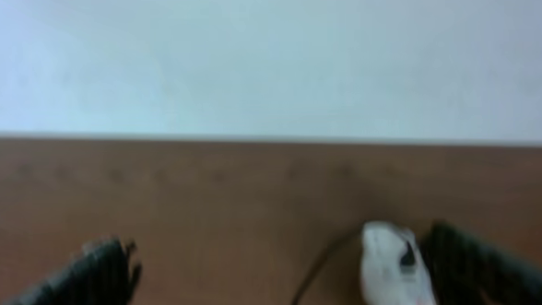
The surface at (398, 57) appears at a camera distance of forty-seven centimetres.
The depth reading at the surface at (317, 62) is forty-nine centimetres.
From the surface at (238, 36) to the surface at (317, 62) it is fourteen centimetres.
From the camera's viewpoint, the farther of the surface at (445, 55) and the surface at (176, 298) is the surface at (445, 55).
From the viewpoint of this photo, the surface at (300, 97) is fifty-four centimetres away.
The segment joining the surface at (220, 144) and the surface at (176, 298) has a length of thirty centimetres.
